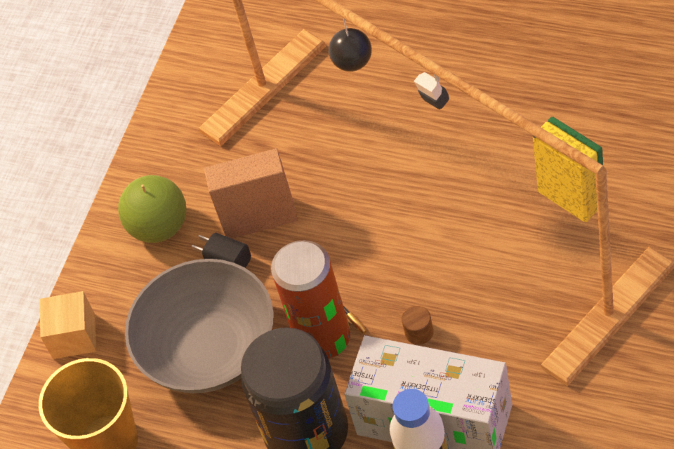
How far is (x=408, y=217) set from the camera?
1800 millimetres

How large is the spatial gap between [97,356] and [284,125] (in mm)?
312

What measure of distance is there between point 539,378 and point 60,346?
45.5cm

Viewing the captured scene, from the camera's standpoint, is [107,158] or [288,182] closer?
[288,182]

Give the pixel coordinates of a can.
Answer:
(311, 295)

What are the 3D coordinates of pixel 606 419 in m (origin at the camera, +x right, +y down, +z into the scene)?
(0.242, 0.175, 1.648)

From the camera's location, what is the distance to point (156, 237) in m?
1.796

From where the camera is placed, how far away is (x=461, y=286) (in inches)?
68.79

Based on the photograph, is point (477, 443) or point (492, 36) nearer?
point (477, 443)

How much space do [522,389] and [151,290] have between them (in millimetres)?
364

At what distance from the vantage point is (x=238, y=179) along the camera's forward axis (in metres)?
1.749

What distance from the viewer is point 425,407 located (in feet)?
5.011

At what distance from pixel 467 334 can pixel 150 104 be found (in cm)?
44.3

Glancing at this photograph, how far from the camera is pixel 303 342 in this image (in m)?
1.587

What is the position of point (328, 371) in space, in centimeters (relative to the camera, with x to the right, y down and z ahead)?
(-0.8, 12.7, 158.9)

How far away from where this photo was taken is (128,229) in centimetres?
179.8

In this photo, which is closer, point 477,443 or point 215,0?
point 477,443

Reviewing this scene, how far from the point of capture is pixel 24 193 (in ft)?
9.153
